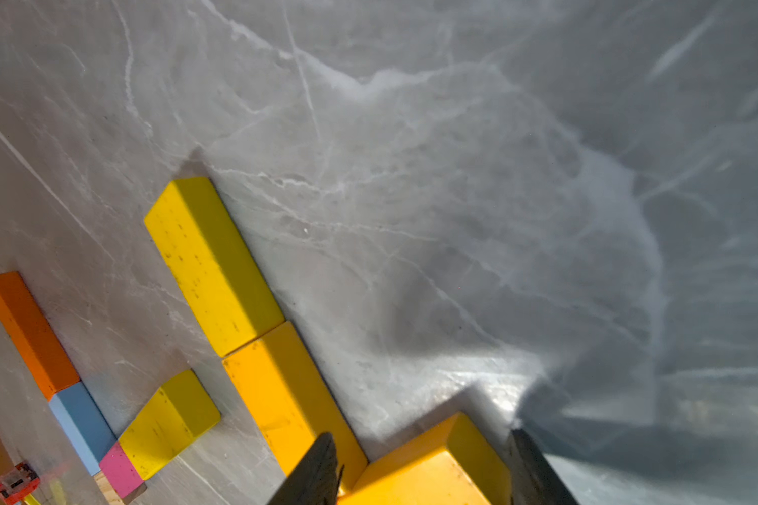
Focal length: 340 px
offset from gripper axis to the pink block @ (119,472) - left: 0.200 m, down: 0.128 m
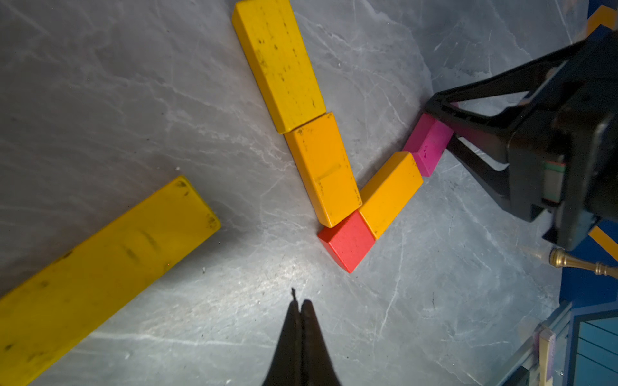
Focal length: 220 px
offset from gripper axis to the long yellow block @ (314,142) - right: 0.007 m, up: 0.054 m
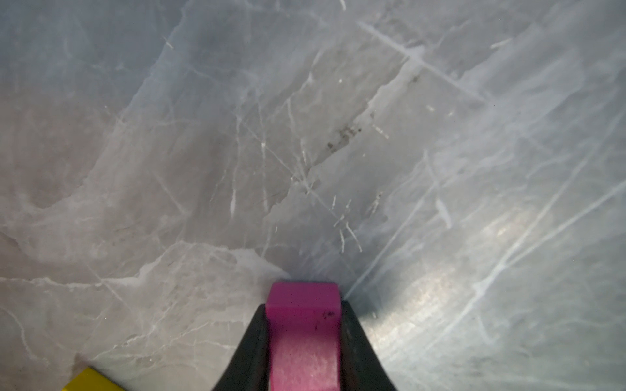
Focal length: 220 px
offset from gripper axis to the pink block - left: 0.002 m, up: 0.014 m
